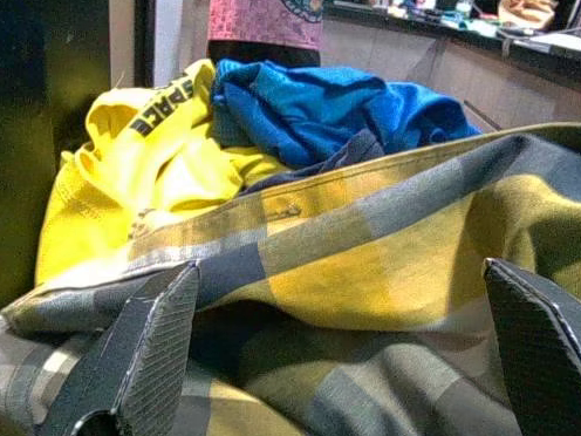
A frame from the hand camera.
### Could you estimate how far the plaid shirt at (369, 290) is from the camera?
~149 mm

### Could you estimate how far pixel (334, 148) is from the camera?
~356 mm

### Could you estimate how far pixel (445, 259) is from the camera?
~149 mm

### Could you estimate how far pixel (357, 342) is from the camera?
~165 mm

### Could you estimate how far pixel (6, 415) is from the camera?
~189 mm

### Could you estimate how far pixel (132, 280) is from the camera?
~193 mm

